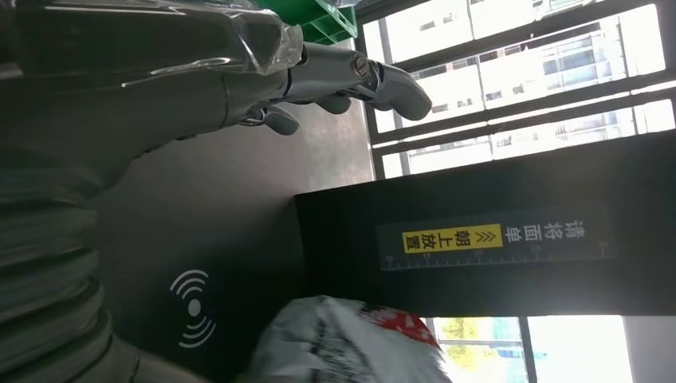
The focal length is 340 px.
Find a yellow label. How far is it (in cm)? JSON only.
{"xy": [473, 237], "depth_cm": 33.1}
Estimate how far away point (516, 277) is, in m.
0.32
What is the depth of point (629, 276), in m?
0.28
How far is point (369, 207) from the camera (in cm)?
37.2
